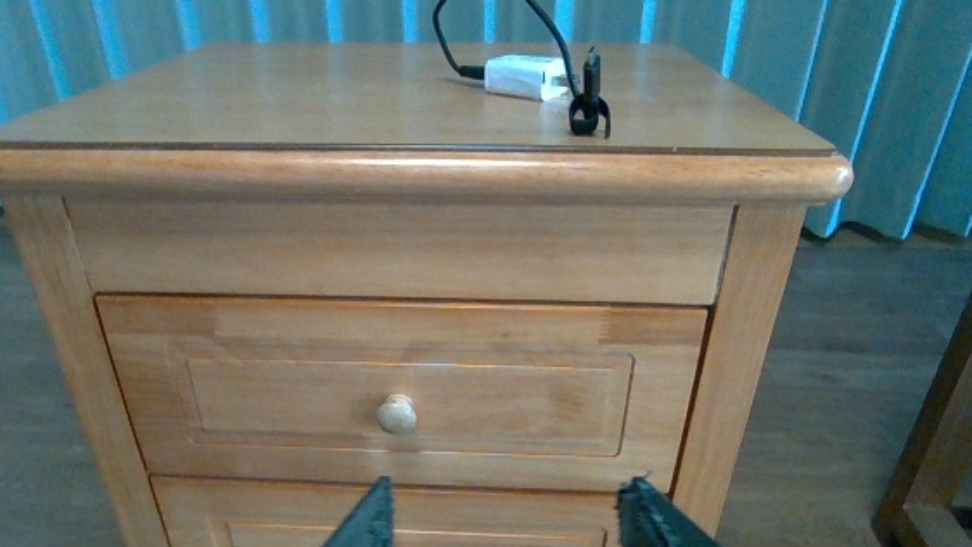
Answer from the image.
Question: Give me the fingertip distance to the round pale knob at (395, 412). (in centimetres)
Answer: Looks like 34.8 centimeters.

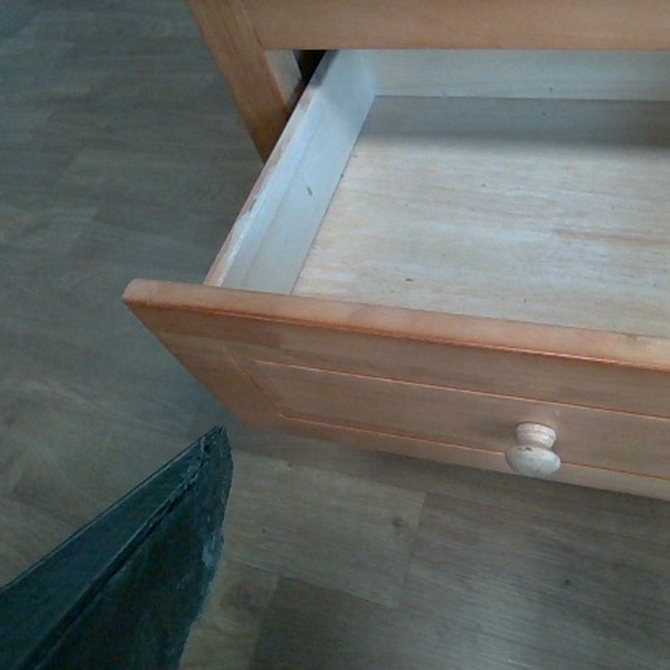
Question: Give me the fingertip distance to the drawer at (647, 257). (in centimetres)
Answer: Looks like 30.5 centimeters.

